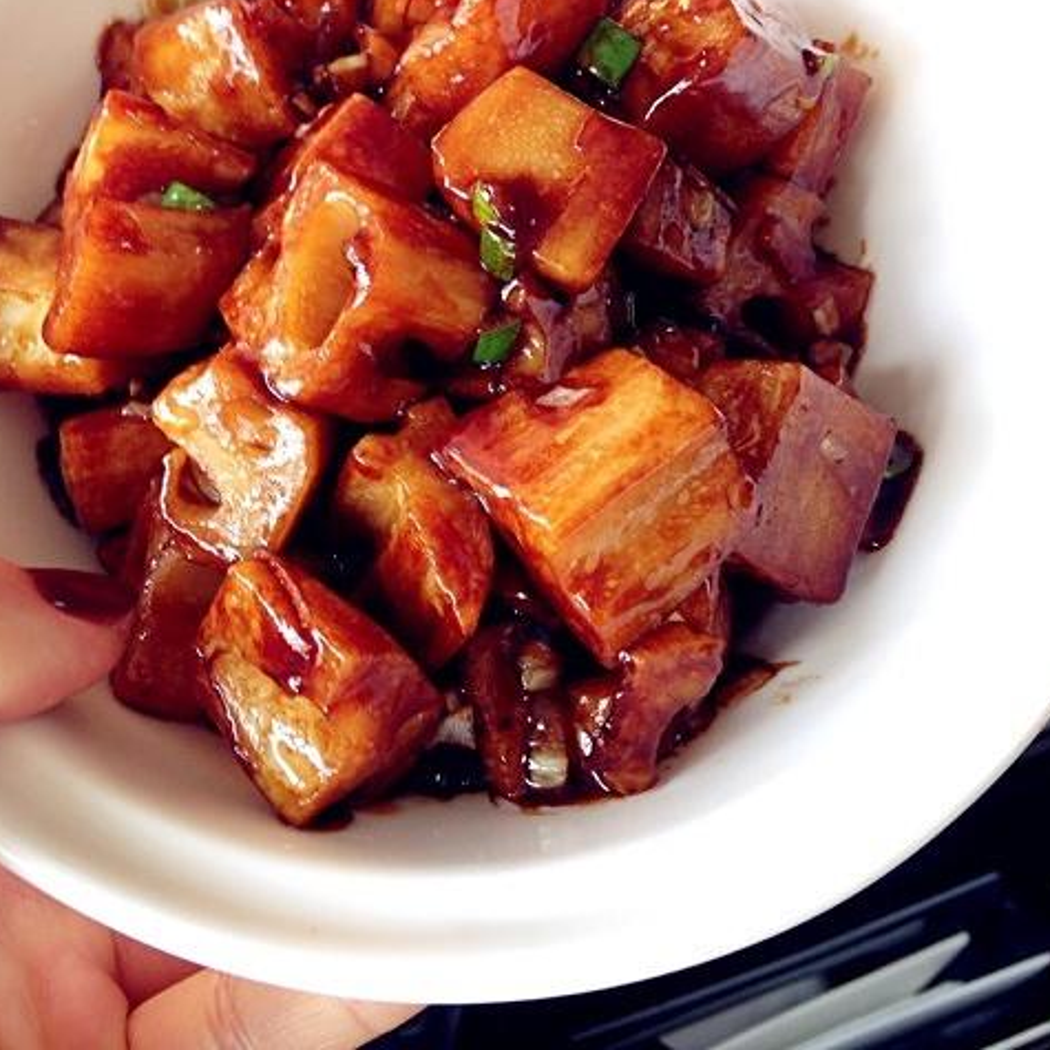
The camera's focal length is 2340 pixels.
Question: What's the glazed food cube at (606,491)'s width? Tell me briefly.
Answer: It's about 0.027 m across.

Question: What's the depth to the glazed food cube at (606,491)? Tell me briefly.
Answer: 0.255 m from the camera.

